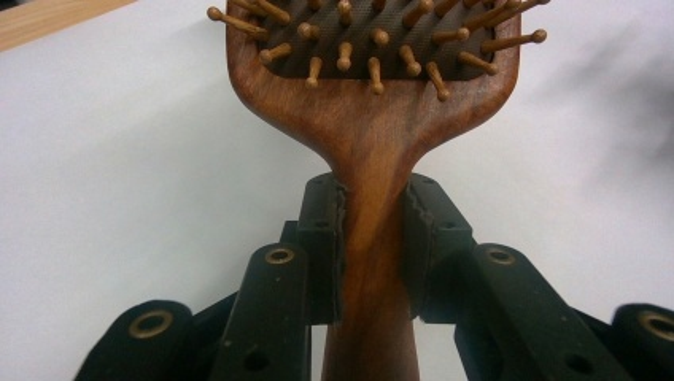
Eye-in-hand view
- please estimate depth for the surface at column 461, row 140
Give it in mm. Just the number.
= 255
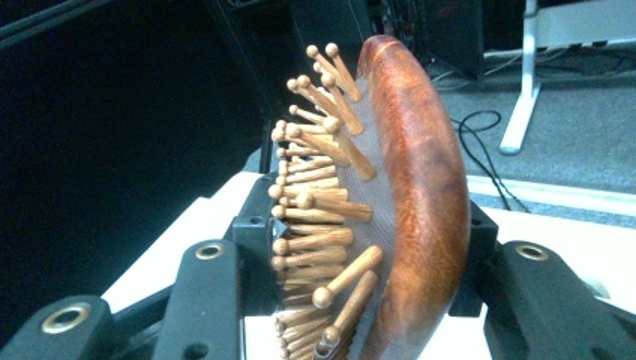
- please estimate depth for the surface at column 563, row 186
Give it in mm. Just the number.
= 1100
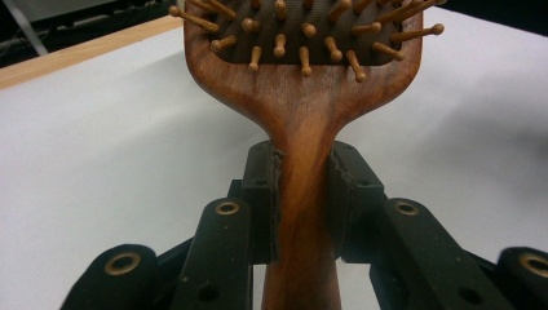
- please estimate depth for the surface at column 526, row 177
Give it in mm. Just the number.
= 225
